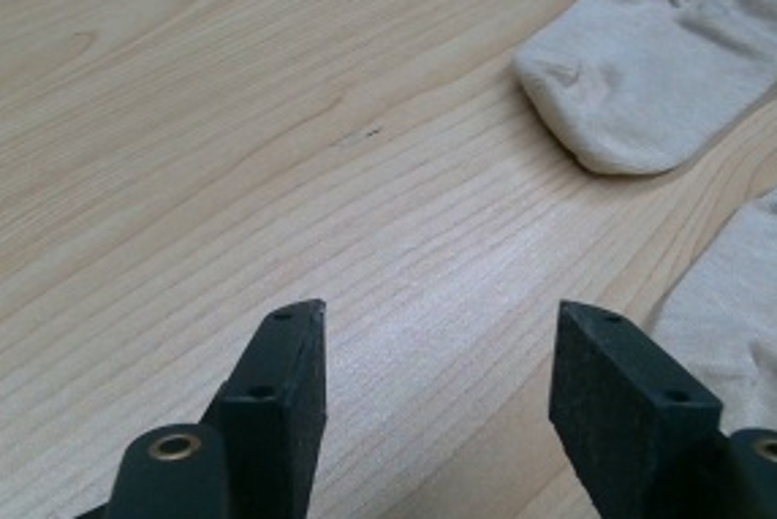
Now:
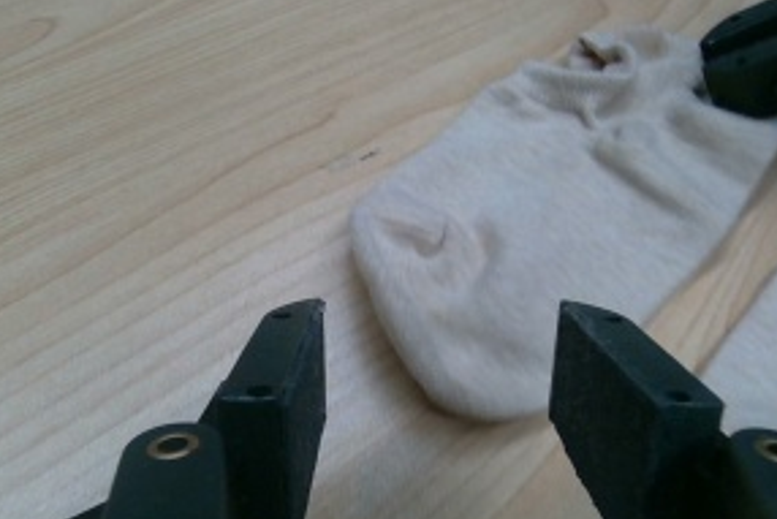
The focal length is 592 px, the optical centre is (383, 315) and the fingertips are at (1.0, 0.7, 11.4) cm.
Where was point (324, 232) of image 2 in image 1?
[338, 199]
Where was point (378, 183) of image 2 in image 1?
[385, 156]
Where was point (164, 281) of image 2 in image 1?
[204, 246]
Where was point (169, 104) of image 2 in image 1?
[199, 99]
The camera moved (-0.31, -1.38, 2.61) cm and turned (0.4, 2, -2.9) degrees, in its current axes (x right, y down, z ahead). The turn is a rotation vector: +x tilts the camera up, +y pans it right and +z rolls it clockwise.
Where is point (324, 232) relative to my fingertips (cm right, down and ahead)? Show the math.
In image 1: (338, 199)
Lens distortion: small
Corrected for the turn = (338, 199) rotated by (-0.4, -2, 2.9) degrees = (323, 200)
Parallax in y = 200 - 232 = -32 px
Pixels from centre = 200 - 315 = -115 px
Depth = (focal length * move down - pixels from centre * move ahead) / parallax = (592 * (-1.38) - (-115) * 2.61) / (-32) = (-816.96 - (-300.15)) / (-32) = -516.81 / (-32) = 16.2 cm
Right of the camera = (x - centre x) * depth / focal length = (324 - 383) * 16.2 / 592 = -1.6 cm
Down from the camera = (y - centre y) * depth / focal length = (232 - 315) * 16.2 / 592 = -2.3 cm
From the fingertips = (right, down, depth) - fingertips = (-1.6, -2.3, 16.2) - (1.0, 0.7, 11.4) = (-2.6, -3.0, 4.8) cm
Between the fingers? no
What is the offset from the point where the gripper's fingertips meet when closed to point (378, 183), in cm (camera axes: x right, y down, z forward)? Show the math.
In image 1: (385, 156)
Lens distortion: small
Corrected for the turn = (385, 156) rotated by (-0.4, -2, 2.9) degrees = (372, 160)
Parallax in y = 160 - 183 = -23 px
Pixels from centre = 160 - 315 = -155 px
Depth = (focal length * move down - pixels from centre * move ahead) / parallax = (592 * (-1.38) - (-155) * 2.61) / (-23) = (-816.96 - (-404.55)) / (-23) = -412.41 / (-23) = 17.9 cm
Right of the camera = (x - centre x) * depth / focal length = (378 - 383) * 17.9 / 592 = -0.2 cm
Down from the camera = (y - centre y) * depth / focal length = (183 - 315) * 17.9 / 592 = -4.0 cm
From the fingertips = (right, down, depth) - fingertips = (-0.2, -4.0, 17.9) - (1.0, 0.7, 11.4) = (-1.2, -4.7, 6.5) cm
Between the fingers? no
